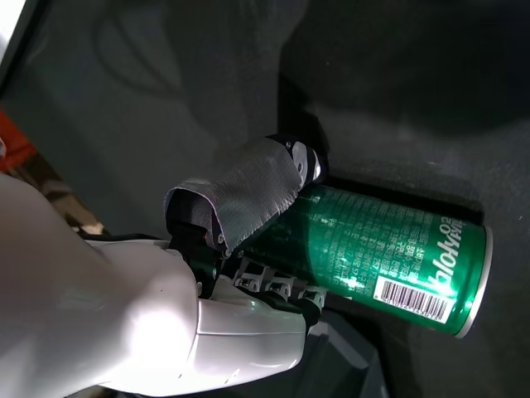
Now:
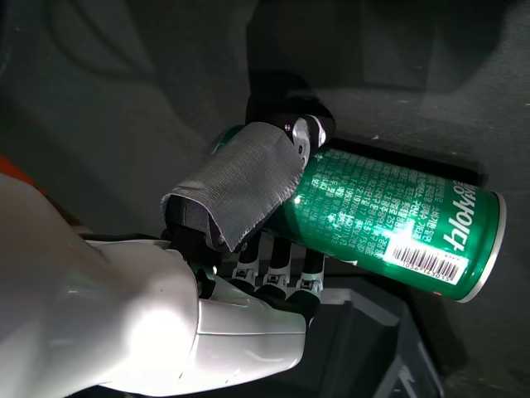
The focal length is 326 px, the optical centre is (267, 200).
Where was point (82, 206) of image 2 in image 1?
[96, 202]
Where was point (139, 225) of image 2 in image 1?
[148, 230]
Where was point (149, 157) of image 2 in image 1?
[172, 180]
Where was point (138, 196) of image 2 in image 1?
[154, 207]
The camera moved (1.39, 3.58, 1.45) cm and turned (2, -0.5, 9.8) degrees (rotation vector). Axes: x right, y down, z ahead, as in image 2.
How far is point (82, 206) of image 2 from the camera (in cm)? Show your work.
Same point in image 1: (96, 202)
Lens distortion: small
Without the rotation = (96, 202) rotated by (-2, 0.5, -9.8) degrees = (103, 242)
Shift in y = 242 - 206 = 36 px
Pixels from centre = 242 - 200 = 42 px
Depth = (focal length · move down - pixels from centre · move ahead) / shift = (326 · 3.58 - 42 · 1.45) / 36 = (1167.08 - 60.9) / 36 = 1106.18 / 36 = 30.7 cm
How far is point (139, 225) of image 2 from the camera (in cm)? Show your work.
Same point in image 1: (148, 230)
Lens distortion: small
Without the rotation = (148, 230) rotated by (-2, 0.5, -9.8) degrees = (158, 261)
Shift in y = 261 - 225 = 36 px
Pixels from centre = 261 - 200 = 61 px
Depth = (focal length · move down - pixels from centre · move ahead) / shift = (326 · 3.58 - 61 · 1.45) / 36 = (1167.08 - 88.45) / 36 = 1078.63 / 36 = 30.0 cm
